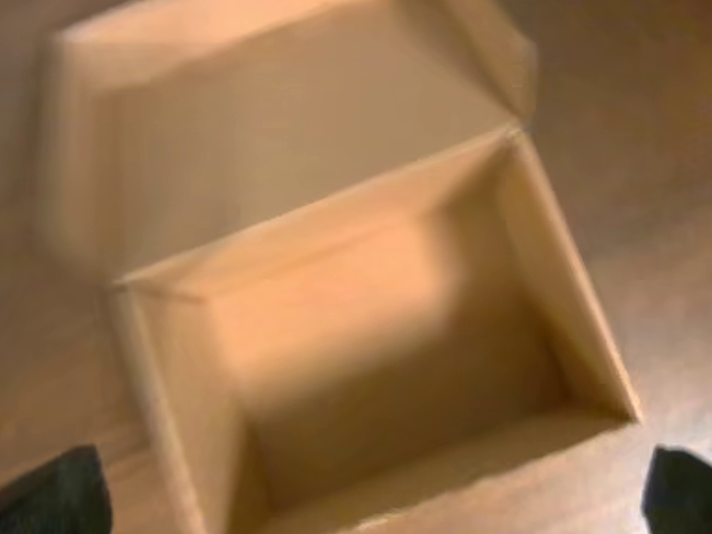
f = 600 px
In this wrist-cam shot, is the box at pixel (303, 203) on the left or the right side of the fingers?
left
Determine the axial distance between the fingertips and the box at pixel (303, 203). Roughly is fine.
approximately 0.18 meters
